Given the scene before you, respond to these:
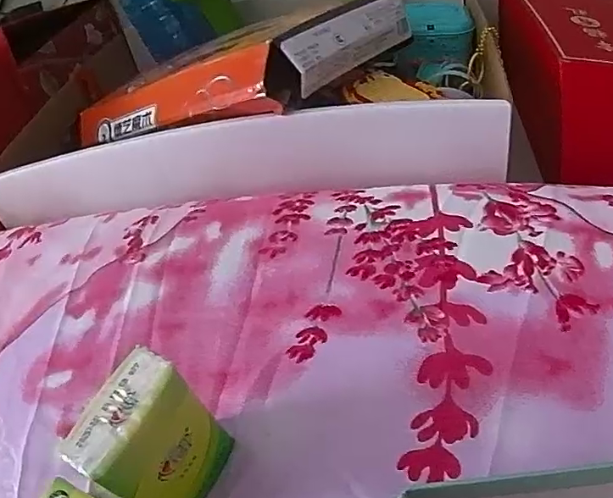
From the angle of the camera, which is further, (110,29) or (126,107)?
(110,29)

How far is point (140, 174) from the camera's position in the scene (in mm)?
350

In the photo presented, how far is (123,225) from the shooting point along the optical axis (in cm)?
33.5

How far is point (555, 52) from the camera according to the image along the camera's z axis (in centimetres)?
31.9

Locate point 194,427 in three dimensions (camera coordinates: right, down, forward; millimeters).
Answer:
(-41, 63, 177)

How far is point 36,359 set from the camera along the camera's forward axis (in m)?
0.262

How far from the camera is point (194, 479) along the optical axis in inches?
7.17

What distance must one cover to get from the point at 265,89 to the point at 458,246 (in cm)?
14.2

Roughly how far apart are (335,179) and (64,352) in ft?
0.625

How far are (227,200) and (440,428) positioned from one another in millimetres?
206

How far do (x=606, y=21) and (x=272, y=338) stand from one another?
37.7 cm

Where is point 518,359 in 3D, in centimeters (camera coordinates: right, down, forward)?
(8.9, 4.5, 20.3)

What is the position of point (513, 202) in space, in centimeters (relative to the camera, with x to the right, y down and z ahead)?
(11.3, -2.9, 27.4)

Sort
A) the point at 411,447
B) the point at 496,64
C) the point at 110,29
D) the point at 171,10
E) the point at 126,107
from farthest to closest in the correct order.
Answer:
the point at 110,29 → the point at 171,10 → the point at 126,107 → the point at 496,64 → the point at 411,447

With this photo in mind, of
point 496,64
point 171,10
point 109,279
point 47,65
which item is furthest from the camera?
point 171,10

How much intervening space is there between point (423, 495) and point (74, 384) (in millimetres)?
184

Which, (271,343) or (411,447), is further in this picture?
(271,343)

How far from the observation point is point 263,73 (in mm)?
295

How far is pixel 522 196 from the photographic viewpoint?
277mm

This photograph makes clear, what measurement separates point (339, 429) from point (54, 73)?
1.583ft

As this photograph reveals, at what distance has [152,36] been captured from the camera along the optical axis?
544 millimetres

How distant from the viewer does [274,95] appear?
0.300 meters

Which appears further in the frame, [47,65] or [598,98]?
[47,65]
